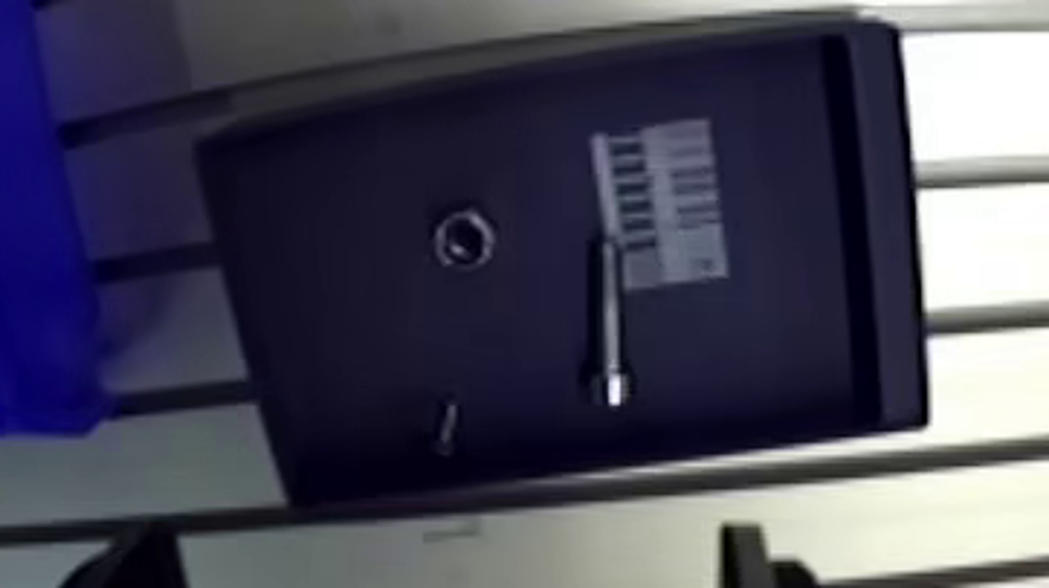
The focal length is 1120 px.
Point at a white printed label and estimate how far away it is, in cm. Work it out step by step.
Location: (650, 160)
Edge pixels: (649, 124), (672, 282)
Span in pixels = sqrt((672 - 649)**2 + (282 - 124)**2) = 160 px
Physical span ~ 5.0 cm
Distance from the camera = focal length * physical span / span in pixels = 1120 * 5.0 / 160 = 35.0 cm
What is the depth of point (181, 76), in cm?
32.5
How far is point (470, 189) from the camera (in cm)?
33.5
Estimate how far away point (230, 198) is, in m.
0.32
